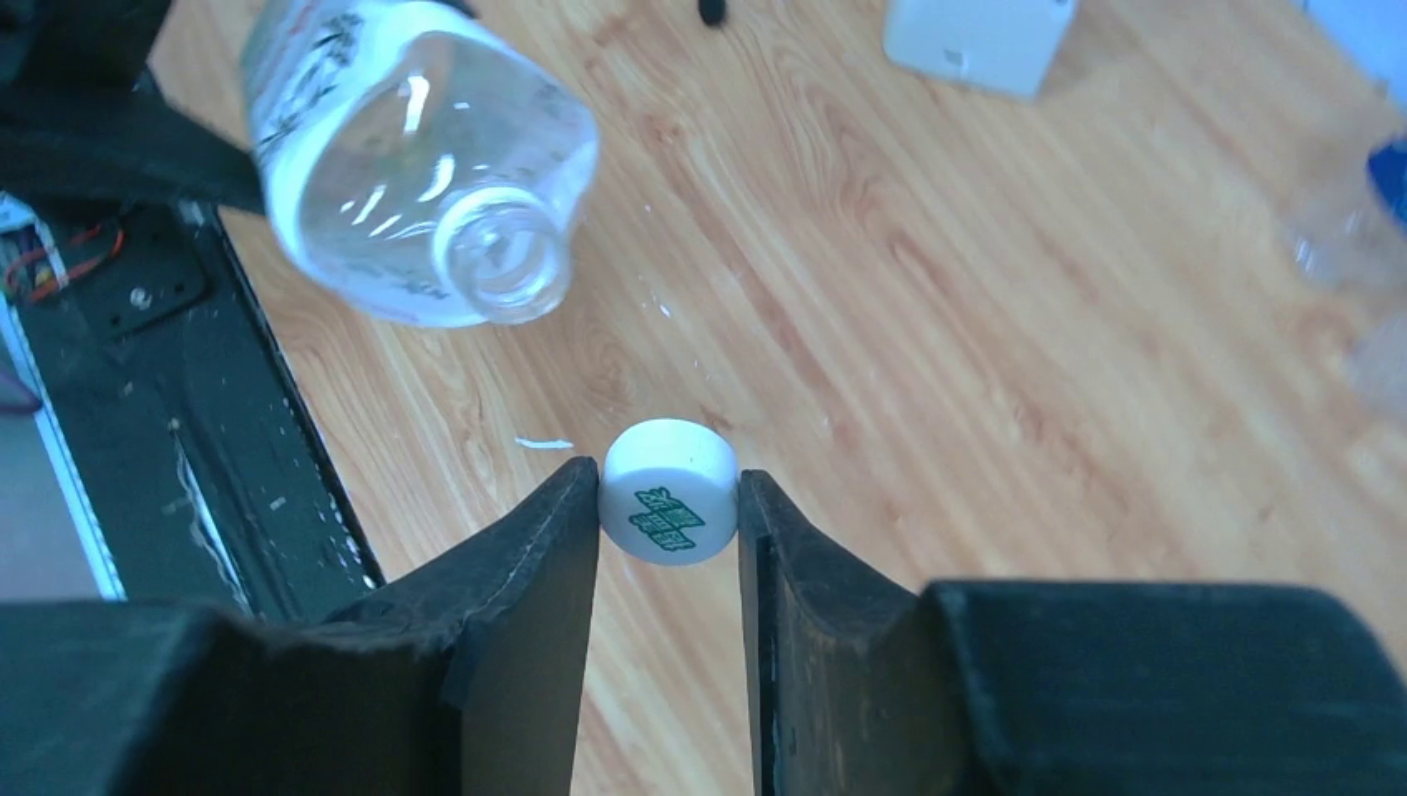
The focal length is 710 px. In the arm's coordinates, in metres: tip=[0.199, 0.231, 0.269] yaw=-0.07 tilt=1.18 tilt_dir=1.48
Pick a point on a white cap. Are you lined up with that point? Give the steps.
White cap: at (671, 463)
Where the gripper would land if it went straight down: (667, 479)
Error right in the picture ≈ 0.000 m
Error up in the picture ≈ 0.001 m
Picture right, in the arm's axes = (cos(yaw), sin(yaw)) = (cos(-0.07), sin(-0.07)) = (0.998, -0.070)
Picture up, in the arm's axes = (-sin(yaw), cos(yaw)) = (0.070, 0.998)
Move = error right * picture right + error up * picture up = 0.000 * (0.998, -0.070) + 0.001 * (0.070, 0.998) = (0.000, 0.001) m
New position = tip + move = (0.199, 0.231) + (0.000, 0.001) = (0.199, 0.232) m
Distance to move = sqrt(0.000^2 + 0.001^2) = 0.001 m
Lined up (within 0.02 m)? 0.001 < 0.02, so yes
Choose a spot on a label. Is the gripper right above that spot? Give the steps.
Label: at (666, 518)
Where the gripper would land if it went straight down: (667, 479)
Error right in the picture ≈ 0.000 m
Error up in the picture ≈ -0.008 m
Picture right, in the arm's axes = (cos(yaw), sin(yaw)) = (cos(-0.07), sin(-0.07)) = (0.998, -0.070)
Picture up, in the arm's axes = (-sin(yaw), cos(yaw)) = (0.070, 0.998)
Move = error right * picture right + error up * picture up = 0.000 * (0.998, -0.070) + (-0.008) * (0.070, 0.998) = (-0.001, -0.008) m
New position = tip + move = (0.199, 0.231) + (-0.001, -0.008) = (0.198, 0.223) m
Distance to move = sqrt((-0.001)^2 + (-0.008)^2) = 0.008 m
Lined up (within 0.02 m)? 0.008 < 0.02, so yes
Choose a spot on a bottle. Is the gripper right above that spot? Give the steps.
Bottle: at (427, 145)
Where the gripper would land if it went straight down: (667, 479)
Error right in the picture ≈ -0.060 m
Error up in the picture ≈ 0.083 m
Picture right, in the arm's axes = (cos(yaw), sin(yaw)) = (cos(-0.07), sin(-0.07)) = (0.998, -0.070)
Picture up, in the arm's axes = (-sin(yaw), cos(yaw)) = (0.070, 0.998)
Move = error right * picture right + error up * picture up = -0.060 * (0.998, -0.070) + 0.083 * (0.070, 0.998) = (-0.054, 0.087) m
New position = tip + move = (0.199, 0.231) + (-0.054, 0.087) = (0.145, 0.318) m
Distance to move = sqrt((-0.054)^2 + 0.087^2) = 0.102 m
Lined up (within 0.02 m)? 0.102 >= 0.02, so no
